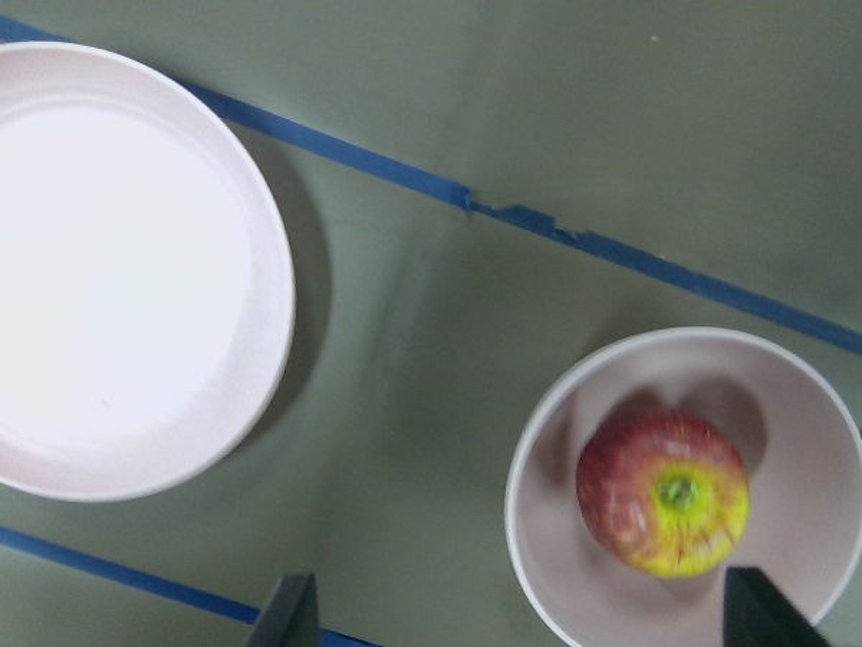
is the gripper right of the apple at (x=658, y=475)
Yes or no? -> no
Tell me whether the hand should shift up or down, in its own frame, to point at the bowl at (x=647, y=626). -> down
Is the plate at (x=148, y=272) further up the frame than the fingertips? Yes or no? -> yes
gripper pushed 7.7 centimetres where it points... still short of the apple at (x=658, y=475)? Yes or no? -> yes
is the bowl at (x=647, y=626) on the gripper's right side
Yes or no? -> yes
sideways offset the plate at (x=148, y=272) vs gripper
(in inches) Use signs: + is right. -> -6.3
